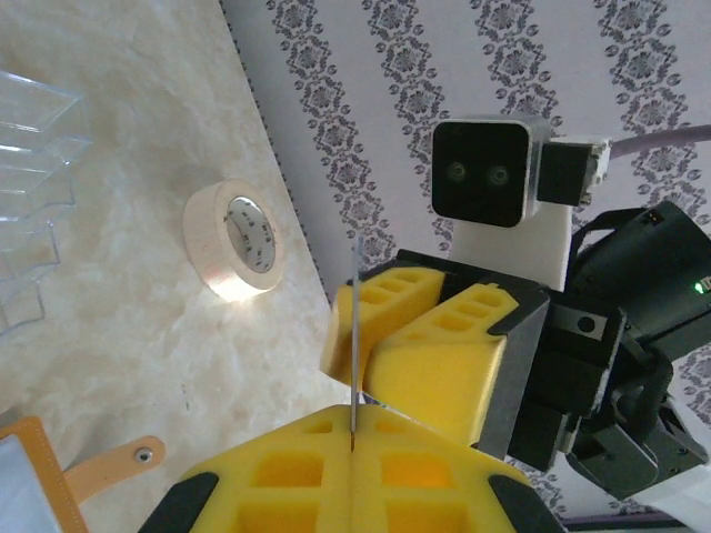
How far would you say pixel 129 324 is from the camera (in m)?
0.316

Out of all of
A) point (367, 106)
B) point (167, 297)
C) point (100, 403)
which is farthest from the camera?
point (367, 106)

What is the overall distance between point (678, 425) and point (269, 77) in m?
0.642

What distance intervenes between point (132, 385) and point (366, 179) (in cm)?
45.4

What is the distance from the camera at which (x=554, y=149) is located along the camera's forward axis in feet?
0.540

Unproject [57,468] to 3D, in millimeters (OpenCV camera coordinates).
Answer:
(-159, 108, 235)

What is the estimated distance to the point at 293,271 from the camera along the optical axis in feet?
1.885

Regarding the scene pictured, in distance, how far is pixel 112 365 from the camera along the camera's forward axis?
294mm

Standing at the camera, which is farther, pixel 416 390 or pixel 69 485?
pixel 69 485

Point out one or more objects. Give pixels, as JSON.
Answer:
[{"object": "card", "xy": [356, 322]}]

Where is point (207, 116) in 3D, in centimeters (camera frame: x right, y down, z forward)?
(-15.6, -17.1, 48.1)

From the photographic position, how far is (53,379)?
0.840 feet

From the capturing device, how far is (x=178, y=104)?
1.440 ft

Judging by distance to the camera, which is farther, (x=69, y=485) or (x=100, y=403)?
(x=100, y=403)

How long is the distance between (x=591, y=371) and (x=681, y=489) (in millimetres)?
175

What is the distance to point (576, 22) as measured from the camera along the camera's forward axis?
538 mm

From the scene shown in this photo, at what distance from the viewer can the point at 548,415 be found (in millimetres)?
161

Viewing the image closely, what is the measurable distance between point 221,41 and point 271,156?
6.10 inches
